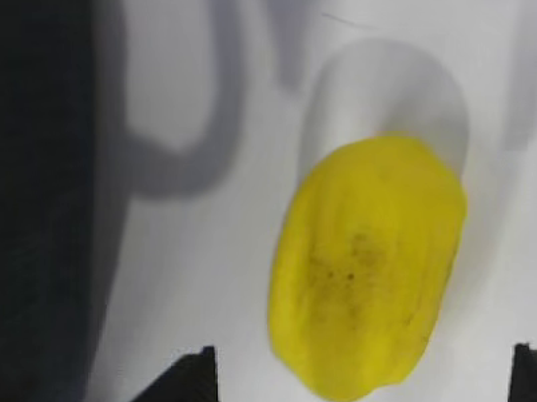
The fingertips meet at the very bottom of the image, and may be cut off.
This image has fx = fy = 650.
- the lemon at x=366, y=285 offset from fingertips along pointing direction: 20 millimetres
